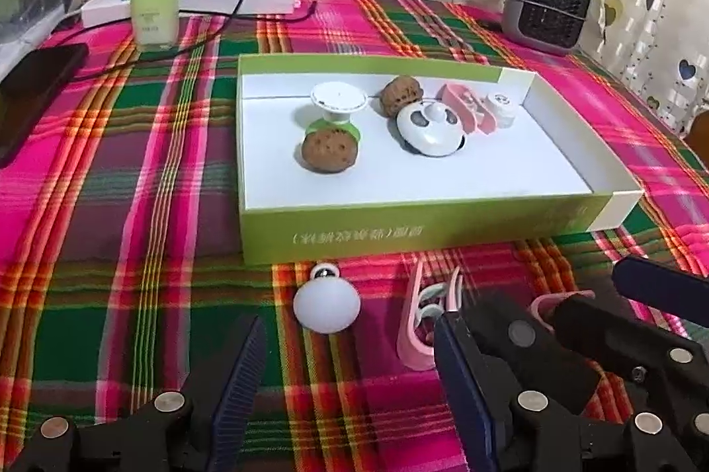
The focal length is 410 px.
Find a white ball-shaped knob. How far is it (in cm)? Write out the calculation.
Location: (325, 307)
Endpoints: (303, 285), (355, 321)
Span in the image = √((355 − 303)² + (321 − 285)²) = 63 px
True span ≈ 2.5 cm
Depth = focal length × true span / span in the image = 410 × 2.5 / 63 = 16.3 cm
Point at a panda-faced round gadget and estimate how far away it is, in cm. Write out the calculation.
Location: (431, 126)
Endpoints: (418, 101), (442, 157)
Span in the image = √((442 − 418)² + (157 − 101)²) = 61 px
True span ≈ 3.9 cm
Depth = focal length × true span / span in the image = 410 × 3.9 / 61 = 26.2 cm
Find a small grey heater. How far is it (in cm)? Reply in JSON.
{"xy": [547, 0], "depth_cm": 40.8}
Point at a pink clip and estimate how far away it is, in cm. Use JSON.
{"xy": [415, 314], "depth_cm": 15.8}
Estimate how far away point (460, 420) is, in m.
0.086
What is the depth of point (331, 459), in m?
0.126
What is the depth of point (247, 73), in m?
0.257
